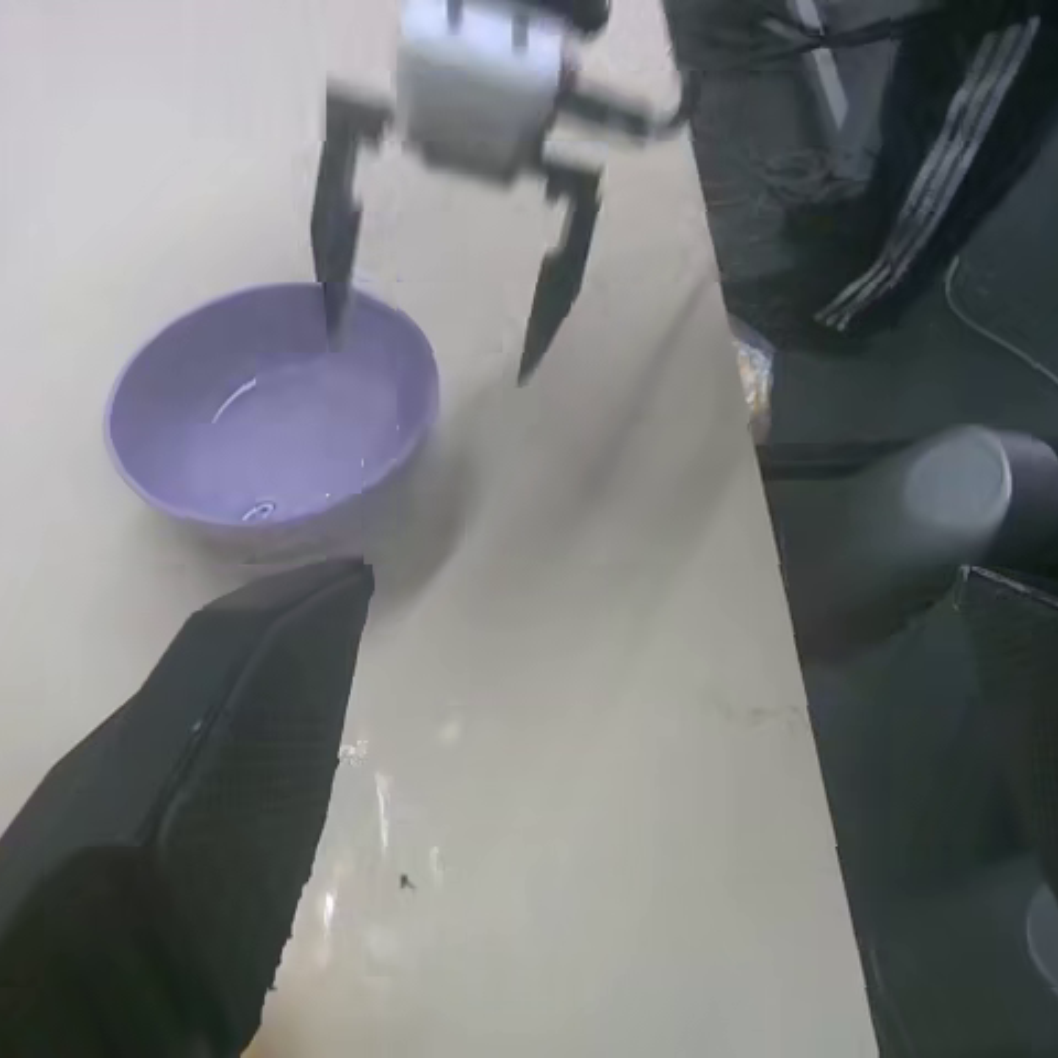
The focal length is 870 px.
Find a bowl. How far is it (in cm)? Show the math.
Location: (243, 424)
Endpoints: (123, 478), (421, 335)
Size in the image = sqrt((421 - 123)**2 + (478 - 335)**2) = 331 px
Actual size ~ 12.8 cm
Depth = focal length * actual size / size in the image = 870 * 12.8 / 331 = 33.6 cm
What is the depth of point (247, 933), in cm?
6.8
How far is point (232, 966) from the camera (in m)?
0.066
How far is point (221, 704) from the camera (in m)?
0.066
